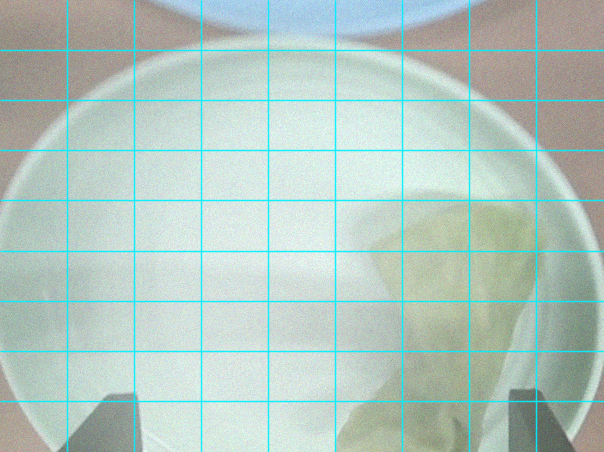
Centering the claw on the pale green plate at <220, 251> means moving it 4.0 cm to the left and 2.6 cm up.
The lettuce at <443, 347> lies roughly 4.8 cm from the fingertips.
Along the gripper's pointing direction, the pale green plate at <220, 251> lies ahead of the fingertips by 5.6 cm.
